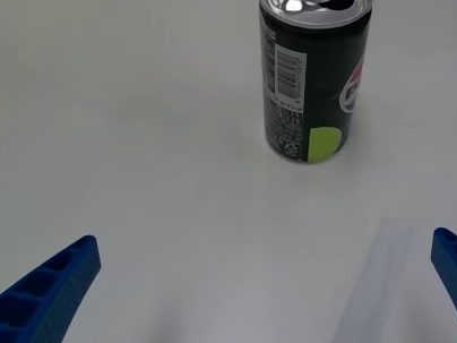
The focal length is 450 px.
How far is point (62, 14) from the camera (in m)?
0.359
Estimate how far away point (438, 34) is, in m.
0.334
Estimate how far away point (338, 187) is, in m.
0.251
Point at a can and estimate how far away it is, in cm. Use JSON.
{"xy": [313, 31], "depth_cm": 18.8}
